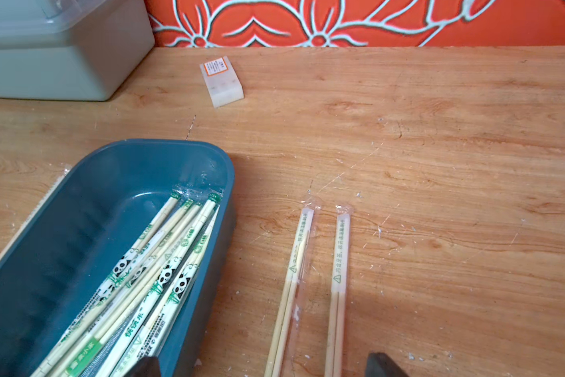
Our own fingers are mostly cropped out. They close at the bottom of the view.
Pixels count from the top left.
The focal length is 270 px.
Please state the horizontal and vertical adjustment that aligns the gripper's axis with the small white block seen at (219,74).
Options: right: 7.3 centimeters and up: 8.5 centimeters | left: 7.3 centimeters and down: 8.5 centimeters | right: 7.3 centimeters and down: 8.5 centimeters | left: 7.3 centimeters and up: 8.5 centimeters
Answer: left: 7.3 centimeters and up: 8.5 centimeters
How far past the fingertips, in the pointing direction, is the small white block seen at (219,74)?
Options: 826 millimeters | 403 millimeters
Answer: 403 millimeters
